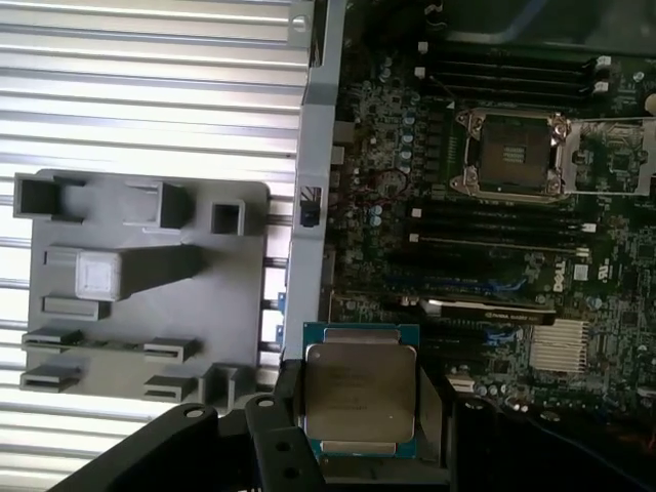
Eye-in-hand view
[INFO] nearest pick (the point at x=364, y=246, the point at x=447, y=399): The point at x=447, y=399
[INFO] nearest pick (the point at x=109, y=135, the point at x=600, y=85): The point at x=600, y=85
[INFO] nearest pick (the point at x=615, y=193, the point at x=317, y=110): The point at x=317, y=110
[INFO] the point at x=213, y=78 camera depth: 0.37 metres
